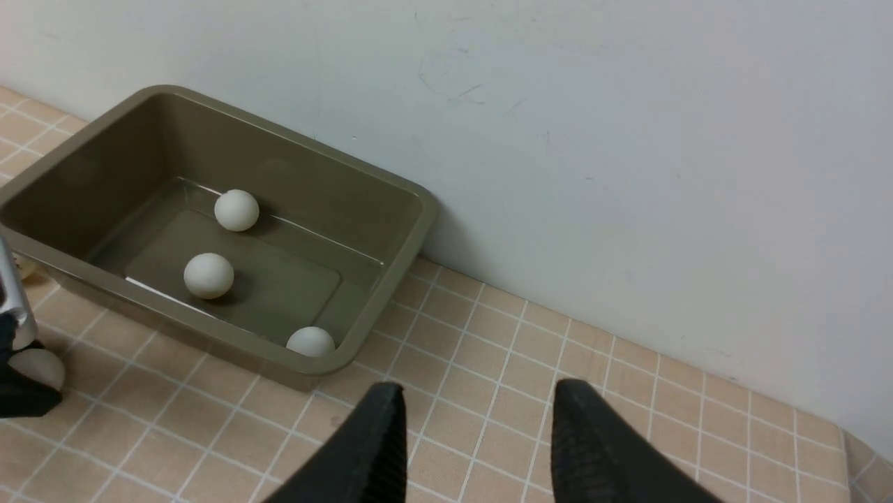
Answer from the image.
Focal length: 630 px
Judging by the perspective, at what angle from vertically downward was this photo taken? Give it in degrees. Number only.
44

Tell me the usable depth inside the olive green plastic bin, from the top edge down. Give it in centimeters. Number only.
9.1

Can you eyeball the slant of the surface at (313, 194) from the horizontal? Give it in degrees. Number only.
83

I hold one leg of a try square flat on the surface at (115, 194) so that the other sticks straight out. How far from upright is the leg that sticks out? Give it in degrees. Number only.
77

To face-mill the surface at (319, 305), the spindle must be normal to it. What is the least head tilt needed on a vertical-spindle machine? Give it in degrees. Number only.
1

